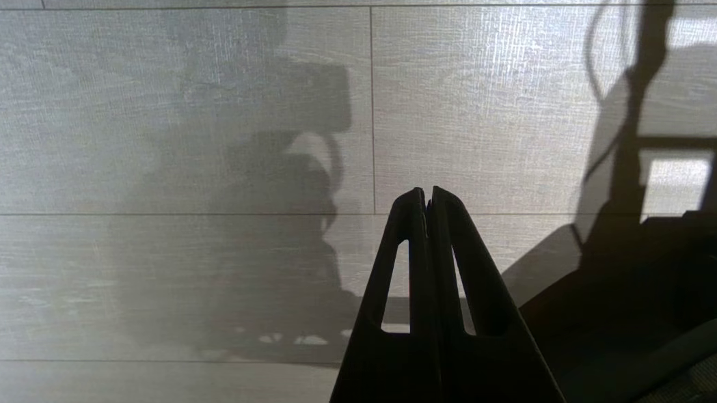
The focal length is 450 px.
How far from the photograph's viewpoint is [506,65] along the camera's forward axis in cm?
39.5

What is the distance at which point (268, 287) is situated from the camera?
50.3 centimetres

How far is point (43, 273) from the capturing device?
52.5cm

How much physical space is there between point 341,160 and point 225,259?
173mm

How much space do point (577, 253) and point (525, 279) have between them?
6.0cm

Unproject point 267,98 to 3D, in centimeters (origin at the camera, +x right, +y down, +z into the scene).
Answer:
(-8.3, -9.6, 42.5)

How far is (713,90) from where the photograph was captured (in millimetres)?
385

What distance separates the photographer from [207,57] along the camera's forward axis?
0.417m

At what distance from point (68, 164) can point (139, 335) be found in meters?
0.215

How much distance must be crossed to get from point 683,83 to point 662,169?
0.267 ft

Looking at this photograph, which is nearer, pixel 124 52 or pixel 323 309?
pixel 124 52

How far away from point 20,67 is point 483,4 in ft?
1.394

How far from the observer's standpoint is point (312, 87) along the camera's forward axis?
418mm

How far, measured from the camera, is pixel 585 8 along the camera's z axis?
14.64 inches

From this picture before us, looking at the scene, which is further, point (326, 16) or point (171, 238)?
point (171, 238)

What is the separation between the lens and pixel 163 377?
0.568 metres

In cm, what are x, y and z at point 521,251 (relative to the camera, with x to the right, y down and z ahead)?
(17.3, 5.3, 46.0)

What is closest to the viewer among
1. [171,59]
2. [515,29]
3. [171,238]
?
[515,29]

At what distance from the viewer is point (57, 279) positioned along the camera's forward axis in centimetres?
52.7

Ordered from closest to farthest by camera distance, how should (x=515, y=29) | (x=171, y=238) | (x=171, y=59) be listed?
(x=515, y=29), (x=171, y=59), (x=171, y=238)

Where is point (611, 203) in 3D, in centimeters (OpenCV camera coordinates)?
(25.6, 0.1, 43.2)

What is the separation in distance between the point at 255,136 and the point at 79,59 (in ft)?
0.561

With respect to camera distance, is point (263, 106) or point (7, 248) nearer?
point (263, 106)
